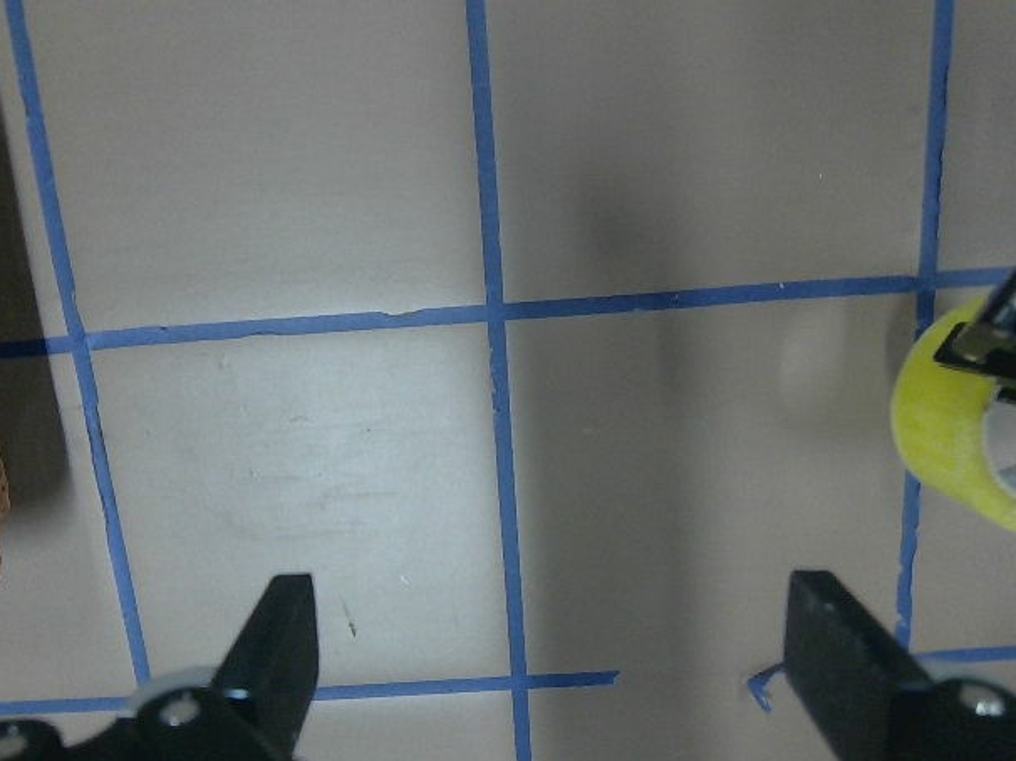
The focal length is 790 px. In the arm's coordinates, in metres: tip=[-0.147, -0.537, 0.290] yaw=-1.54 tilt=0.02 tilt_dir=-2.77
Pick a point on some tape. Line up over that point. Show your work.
Tape: pixel (939, 406)
Where the gripper would land: (521, 352)
Error right in the picture ≈ 0.187 m
Error up in the picture ≈ -0.013 m
Picture right, in the arm's axes = (cos(yaw), sin(yaw)) = (cos(-1.54), sin(-1.54)) = (0.031, -1.000)
Picture up, in the arm's axes = (-sin(yaw), cos(yaw)) = (1.000, 0.031)
Move = error right · picture right + error up · picture up = 0.187 · (0.031, -1.000) + (-0.013) · (1.000, 0.031) = (-0.007, -0.187) m
Target = tip + move = (-0.147, -0.537) + (-0.007, -0.187) = (-0.154, -0.724) m
Length of the move = √((-0.007)² + (-0.187)²) = 0.187 m
Lined up before the move (within 0.02 m)? 0.187 ≥ 0.02, so no
